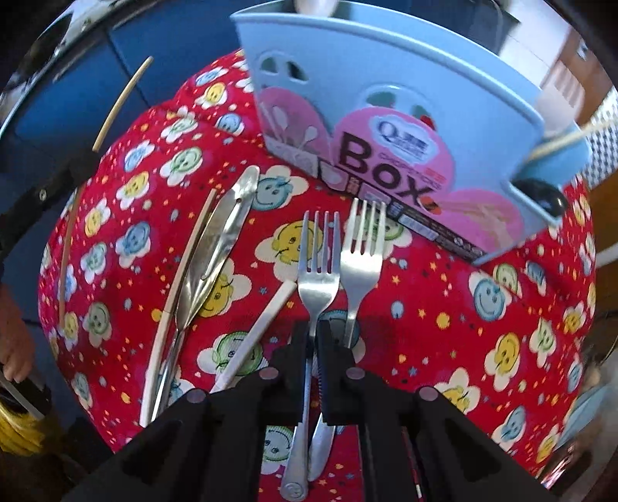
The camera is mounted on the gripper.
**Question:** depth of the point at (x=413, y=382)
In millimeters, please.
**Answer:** I'd estimate 114 mm.

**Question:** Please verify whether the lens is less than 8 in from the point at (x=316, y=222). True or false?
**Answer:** True.

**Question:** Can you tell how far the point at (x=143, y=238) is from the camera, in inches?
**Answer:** The camera is 5.8 in from the point at (x=143, y=238).

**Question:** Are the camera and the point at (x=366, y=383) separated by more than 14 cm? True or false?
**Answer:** False.

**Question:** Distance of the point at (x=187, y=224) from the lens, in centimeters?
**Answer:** Depth: 14.7 cm.

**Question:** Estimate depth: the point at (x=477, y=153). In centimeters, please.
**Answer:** I'd say 6.8 cm.

